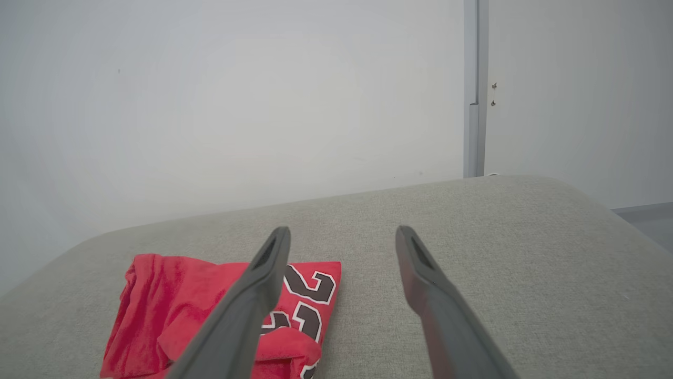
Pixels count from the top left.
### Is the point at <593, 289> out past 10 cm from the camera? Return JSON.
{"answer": true}

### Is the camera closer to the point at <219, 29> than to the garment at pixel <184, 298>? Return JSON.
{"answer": false}

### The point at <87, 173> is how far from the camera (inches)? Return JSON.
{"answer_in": 29.3}

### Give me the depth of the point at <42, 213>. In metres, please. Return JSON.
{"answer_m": 0.828}

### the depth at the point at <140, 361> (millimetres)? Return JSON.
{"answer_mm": 219}

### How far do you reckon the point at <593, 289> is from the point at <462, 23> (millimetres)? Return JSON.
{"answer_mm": 513}

